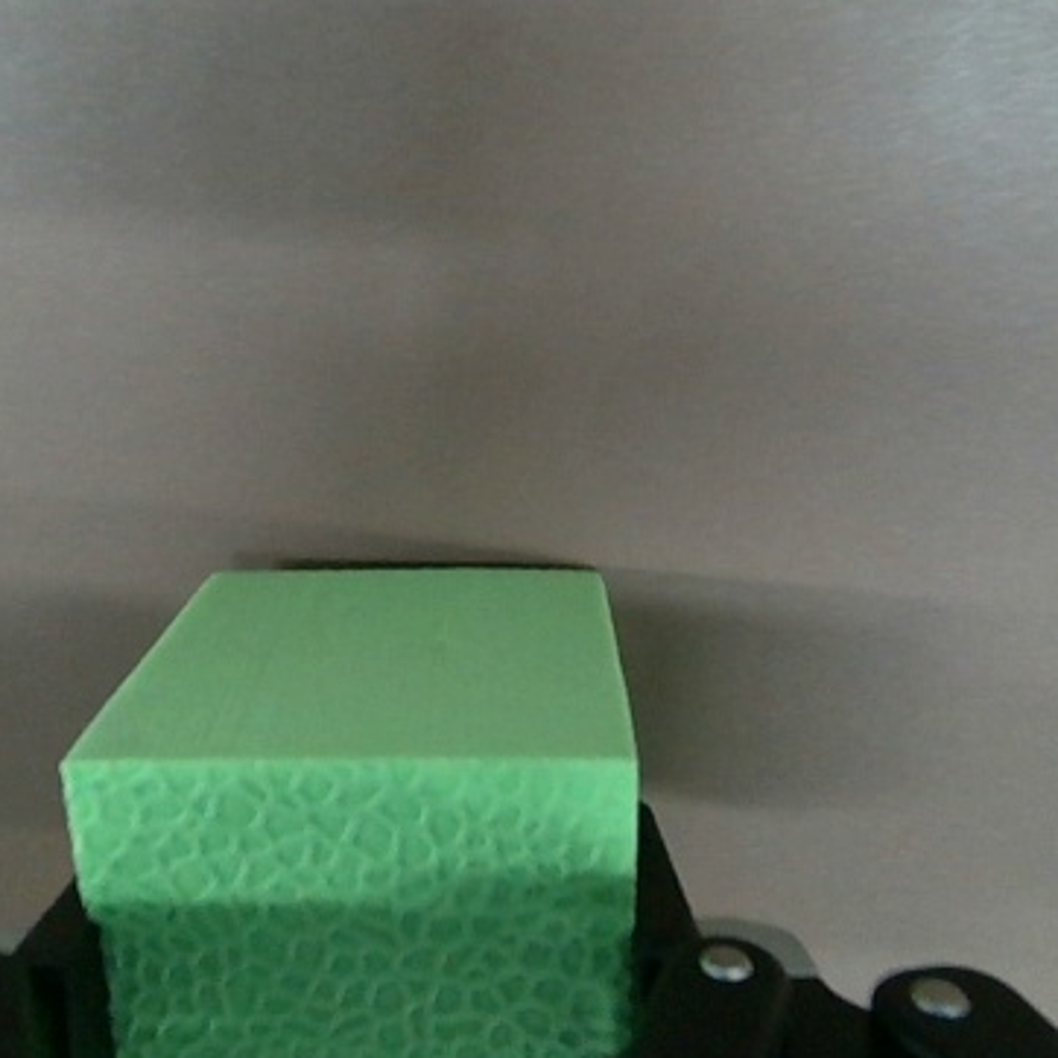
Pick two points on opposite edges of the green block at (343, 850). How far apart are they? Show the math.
Actual span ≈ 6.0 cm
Endpoints: (74, 850), (632, 850)
Span in the image = 632 - 74 = 558 px
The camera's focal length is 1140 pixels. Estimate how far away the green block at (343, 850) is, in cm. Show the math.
Depth = focal length × actual span / span in the image = 1140 × 6.0 / 558 = 12.3 cm
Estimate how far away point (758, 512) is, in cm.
17.2
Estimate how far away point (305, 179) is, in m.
0.169
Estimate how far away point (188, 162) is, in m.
0.171
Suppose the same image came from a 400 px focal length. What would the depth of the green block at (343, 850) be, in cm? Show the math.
Depth = focal length × actual span / span in the image = 400 × 6.0 / 558 = 4.3 cm
